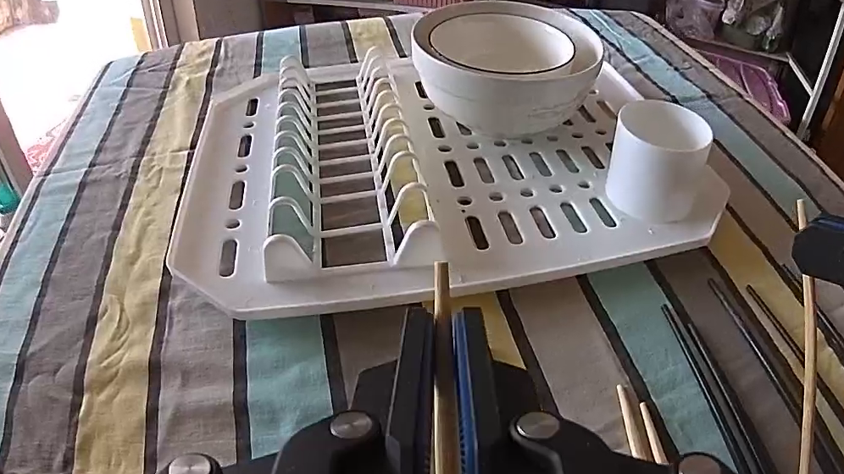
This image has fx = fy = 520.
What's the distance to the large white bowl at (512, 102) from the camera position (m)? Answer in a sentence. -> The large white bowl at (512, 102) lies at roughly 0.364 m from the camera.
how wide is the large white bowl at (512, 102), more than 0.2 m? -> Nope.
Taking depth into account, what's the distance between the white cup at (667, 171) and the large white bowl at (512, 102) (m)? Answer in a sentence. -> The distance from the white cup at (667, 171) to the large white bowl at (512, 102) is 0.119 m.
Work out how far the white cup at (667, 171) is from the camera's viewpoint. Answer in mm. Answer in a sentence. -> The estimated depth of the white cup at (667, 171) from the camera is 315 mm.
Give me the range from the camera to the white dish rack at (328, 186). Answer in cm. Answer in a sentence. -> From the lens, the white dish rack at (328, 186) is about 37.1 cm away.
